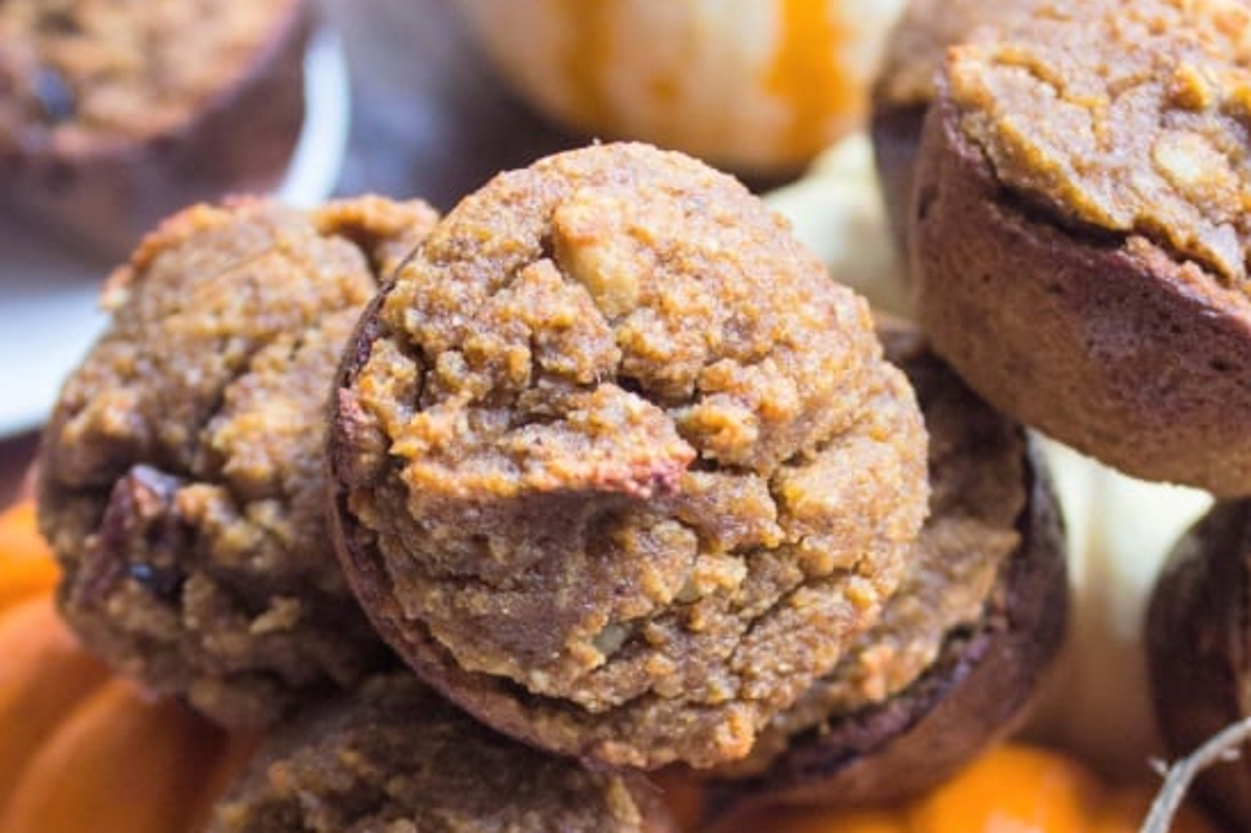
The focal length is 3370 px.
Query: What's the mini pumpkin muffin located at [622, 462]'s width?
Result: 5.1 cm
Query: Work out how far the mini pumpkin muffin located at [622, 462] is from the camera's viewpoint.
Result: 26.6 cm
